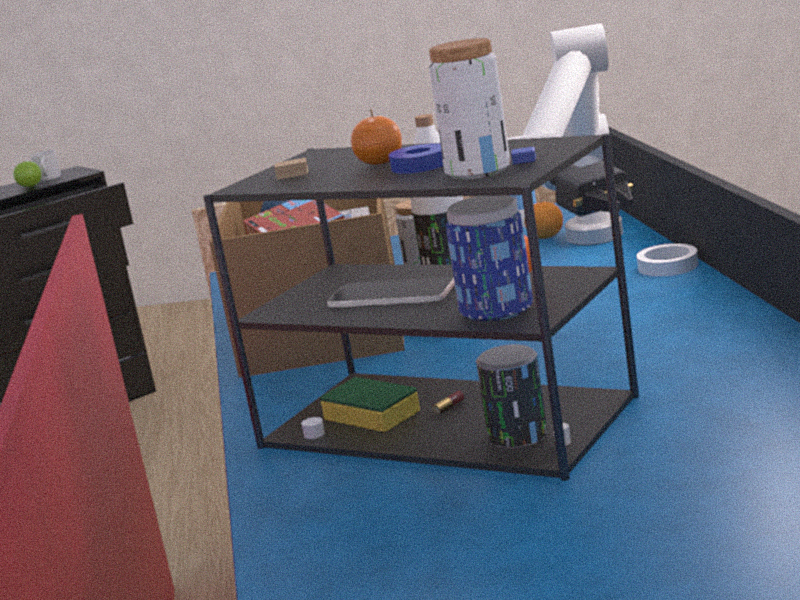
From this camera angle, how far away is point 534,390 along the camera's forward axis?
151.3 centimetres

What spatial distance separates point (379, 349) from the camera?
6.377 feet

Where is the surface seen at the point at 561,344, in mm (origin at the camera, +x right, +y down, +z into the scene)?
(238, 66, 1862)

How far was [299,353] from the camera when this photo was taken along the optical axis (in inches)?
76.44

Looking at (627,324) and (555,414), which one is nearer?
(555,414)

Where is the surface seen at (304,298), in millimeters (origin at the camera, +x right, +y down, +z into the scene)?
(-127, -2, 1675)

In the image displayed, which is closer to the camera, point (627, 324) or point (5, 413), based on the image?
point (5, 413)

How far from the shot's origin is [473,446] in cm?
155.5

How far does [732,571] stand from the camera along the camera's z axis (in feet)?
3.99

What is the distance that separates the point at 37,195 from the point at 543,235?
2.02 m

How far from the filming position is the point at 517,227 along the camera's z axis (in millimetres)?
1449

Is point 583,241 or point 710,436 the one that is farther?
point 583,241

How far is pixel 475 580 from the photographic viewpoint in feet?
4.18

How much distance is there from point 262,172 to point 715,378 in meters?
0.65

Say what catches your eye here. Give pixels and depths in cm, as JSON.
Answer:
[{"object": "jar", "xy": [469, 108], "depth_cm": 139.3}]

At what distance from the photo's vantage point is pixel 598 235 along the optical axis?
7.550ft

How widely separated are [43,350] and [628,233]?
111.1 centimetres

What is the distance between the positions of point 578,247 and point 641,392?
0.70 meters
